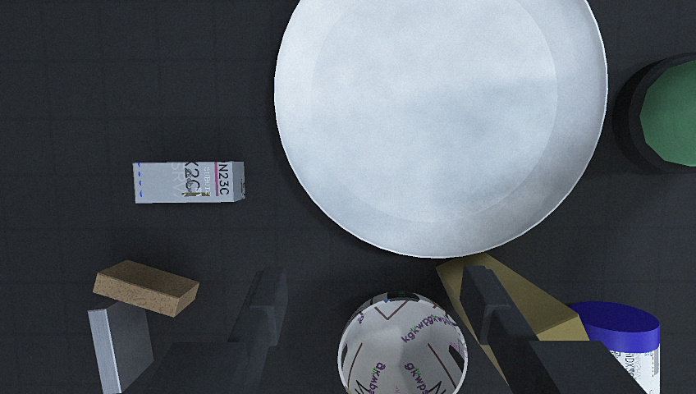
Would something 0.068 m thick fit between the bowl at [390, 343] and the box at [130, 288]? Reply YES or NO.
YES
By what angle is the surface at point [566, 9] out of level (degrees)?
43
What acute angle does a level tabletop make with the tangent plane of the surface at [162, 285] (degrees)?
90
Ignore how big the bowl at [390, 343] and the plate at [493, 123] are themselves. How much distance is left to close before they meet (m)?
0.027
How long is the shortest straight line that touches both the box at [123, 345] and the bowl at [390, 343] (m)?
0.161
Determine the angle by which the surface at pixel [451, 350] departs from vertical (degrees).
17
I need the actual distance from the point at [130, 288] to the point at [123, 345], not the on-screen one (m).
0.047
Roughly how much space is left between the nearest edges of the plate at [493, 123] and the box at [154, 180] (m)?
0.038
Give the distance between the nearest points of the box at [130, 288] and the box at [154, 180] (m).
0.057
